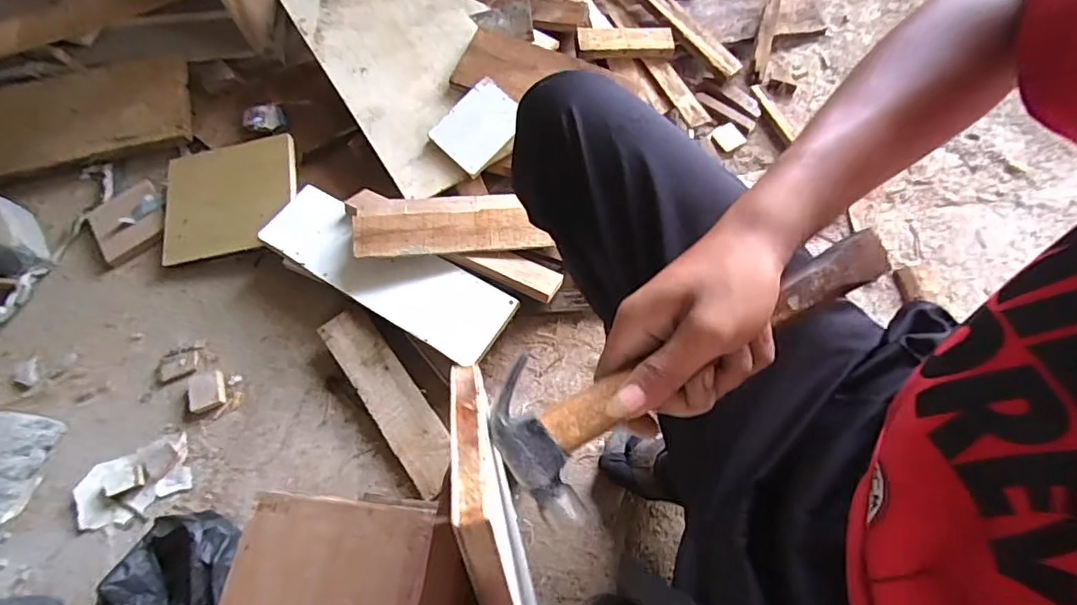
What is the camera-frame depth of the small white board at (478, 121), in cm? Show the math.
Edges: (512, 98), (451, 160)
Physical size parallel to the image plane ≈ 13.6 cm
Size in the image = √((512 − 451)² + (160 − 98)²) = 87 px
Focal length ≈ 540 px
Depth = focal length × physical size ÷ size in the image = 540 × 13.6 ÷ 87 = 84.4 cm
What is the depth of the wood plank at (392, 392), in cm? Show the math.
Edges: (337, 314), (444, 479)
Physical size parallel to the image plane ≈ 26.9 cm
Size in the image = √((444 − 337)² + (479 − 314)²) = 197 px
Depth = focal length × physical size ÷ size in the image = 540 × 26.9 ÷ 197 = 73.7 cm
